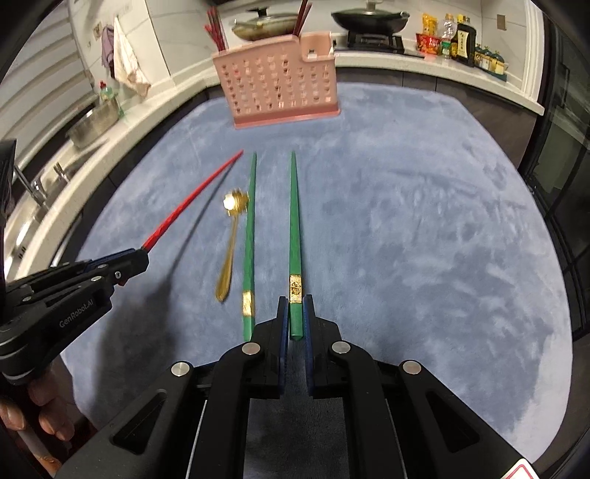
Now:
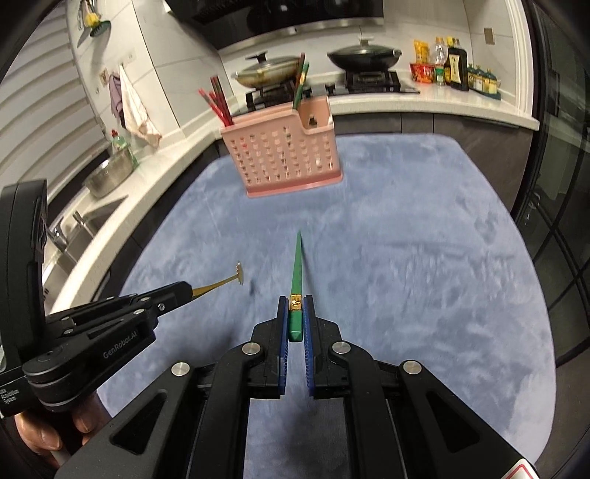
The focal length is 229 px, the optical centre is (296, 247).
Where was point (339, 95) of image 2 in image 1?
[340, 50]
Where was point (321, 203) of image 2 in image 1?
[315, 132]
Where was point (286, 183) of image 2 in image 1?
[278, 113]
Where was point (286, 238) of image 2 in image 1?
[274, 161]
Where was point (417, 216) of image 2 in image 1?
[423, 151]
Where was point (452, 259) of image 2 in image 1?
[463, 195]
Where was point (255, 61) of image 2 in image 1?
[255, 15]
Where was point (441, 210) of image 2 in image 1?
[447, 150]
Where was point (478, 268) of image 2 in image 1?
[491, 209]
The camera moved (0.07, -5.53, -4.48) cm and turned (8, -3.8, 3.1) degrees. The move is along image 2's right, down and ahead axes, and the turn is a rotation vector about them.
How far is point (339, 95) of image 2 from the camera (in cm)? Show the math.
Same point in image 1: (340, 50)
Lens distortion: too large to triangulate
Estimated depth ≈ 68.5 cm
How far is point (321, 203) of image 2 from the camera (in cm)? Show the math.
Same point in image 1: (315, 132)
Lens distortion: too large to triangulate
Estimated depth ≈ 36.8 cm
